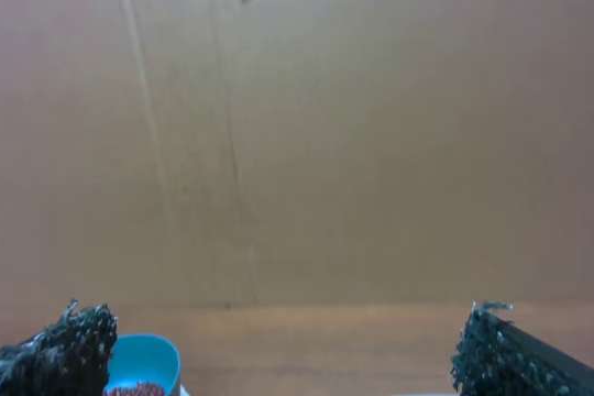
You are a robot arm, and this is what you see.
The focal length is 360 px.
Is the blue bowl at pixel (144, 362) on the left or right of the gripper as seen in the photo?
left
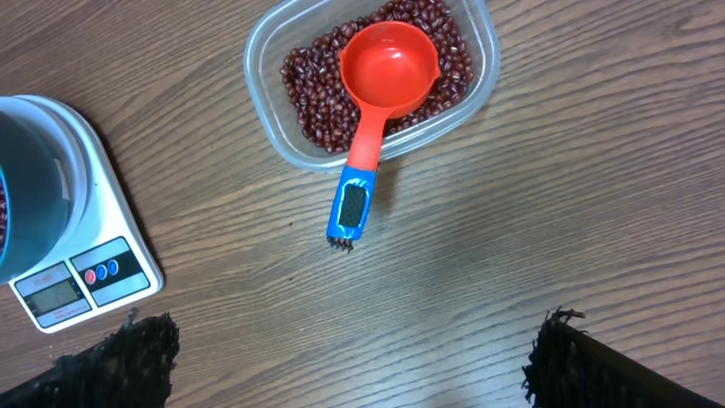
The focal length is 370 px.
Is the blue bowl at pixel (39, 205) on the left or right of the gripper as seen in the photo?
left
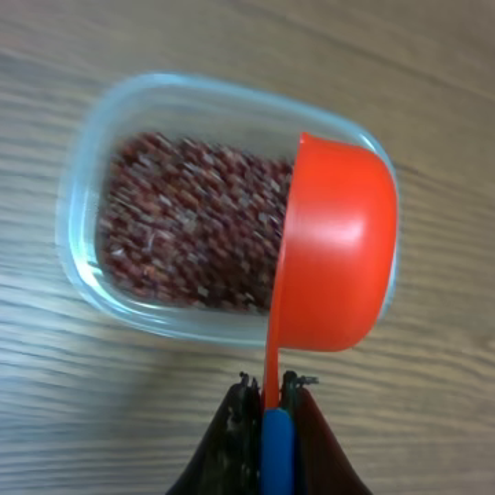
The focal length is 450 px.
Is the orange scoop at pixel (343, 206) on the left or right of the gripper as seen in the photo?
right
